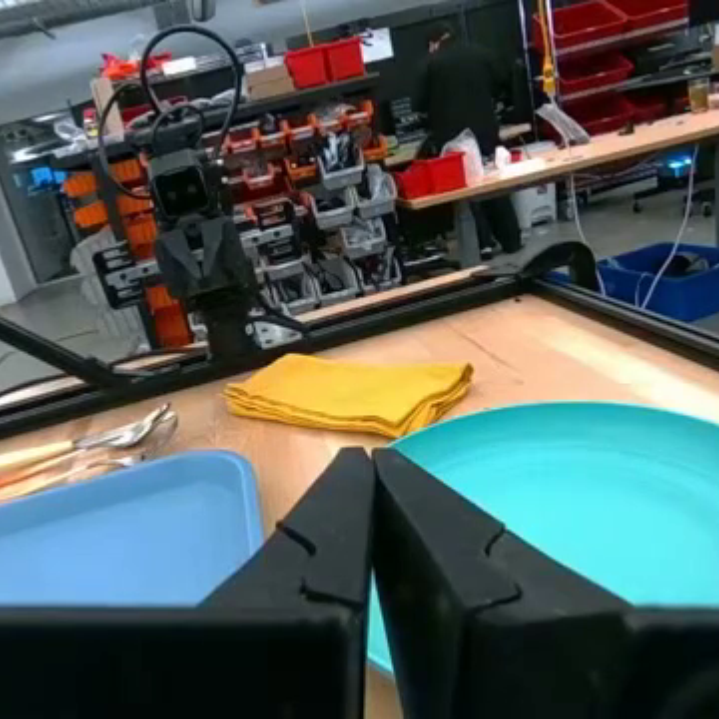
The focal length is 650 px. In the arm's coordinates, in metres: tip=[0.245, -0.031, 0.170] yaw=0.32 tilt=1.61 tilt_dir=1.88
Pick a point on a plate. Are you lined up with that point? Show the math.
Plate: at (656, 500)
Spot straight below the gripper: below the image
Error right in the image ≈ 0.143 m
Error up in the image ≈ 0.202 m
Image right, in the arm's axes = (cos(yaw), sin(yaw)) = (cos(0.32), sin(0.32)) = (0.949, 0.315)
Image up, in the arm's axes = (-sin(yaw), cos(yaw)) = (-0.315, 0.949)
Move = error right × image right + error up × image up = 0.143 × (0.949, 0.315) + 0.202 × (-0.315, 0.949) = (0.072, 0.237) m
Target = tip + move = (0.245, -0.031) + (0.072, 0.237) = (0.317, 0.206) m
Distance to move = √(0.072² + 0.237²) = 0.248 m
Lined up (within 0.02 m)? 0.248 ≥ 0.02, so no
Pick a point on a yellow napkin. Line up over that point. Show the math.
Yellow napkin: at (386, 400)
Spot straight below the gripper: below the image
Error right in the image ≈ 0.023 m
Error up in the image ≈ 0.391 m
Image right, in the arm's axes = (cos(yaw), sin(yaw)) = (cos(0.32), sin(0.32)) = (0.949, 0.315)
Image up, in the arm's axes = (-sin(yaw), cos(yaw)) = (-0.315, 0.949)
Move = error right × image right + error up × image up = 0.023 × (0.949, 0.315) + 0.391 × (-0.315, 0.949) = (-0.101, 0.378) m
Target = tip + move = (0.245, -0.031) + (-0.101, 0.378) = (0.144, 0.347) m
Distance to move = √((-0.101)² + 0.378²) = 0.391 m
Lined up before the move (within 0.02 m)? 0.391 ≥ 0.02, so no
